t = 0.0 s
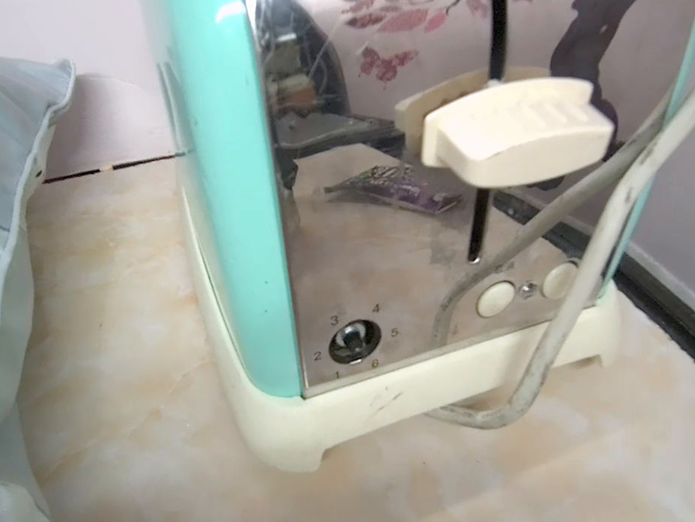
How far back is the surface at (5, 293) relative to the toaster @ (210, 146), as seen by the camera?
0.067m.
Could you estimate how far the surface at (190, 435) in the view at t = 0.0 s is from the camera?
0.225m.
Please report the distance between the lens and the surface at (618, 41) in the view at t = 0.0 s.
0.149m.
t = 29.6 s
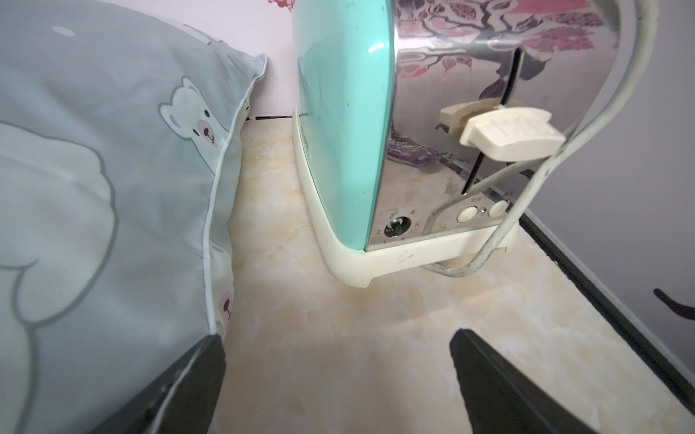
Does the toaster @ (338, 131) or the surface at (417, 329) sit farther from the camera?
The surface at (417, 329).
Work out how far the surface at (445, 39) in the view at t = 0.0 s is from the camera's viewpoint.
0.134m.
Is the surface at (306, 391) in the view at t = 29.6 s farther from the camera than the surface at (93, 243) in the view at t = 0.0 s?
No.
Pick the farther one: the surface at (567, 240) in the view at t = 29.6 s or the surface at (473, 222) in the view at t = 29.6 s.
The surface at (567, 240) in the view at t = 29.6 s.
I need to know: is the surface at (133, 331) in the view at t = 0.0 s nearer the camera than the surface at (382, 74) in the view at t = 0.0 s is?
No.
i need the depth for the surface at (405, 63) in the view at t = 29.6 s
0.101m.
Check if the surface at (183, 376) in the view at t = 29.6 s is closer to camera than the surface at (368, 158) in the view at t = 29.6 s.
Yes.
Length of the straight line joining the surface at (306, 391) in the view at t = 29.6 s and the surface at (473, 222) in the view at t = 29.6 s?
0.164m.
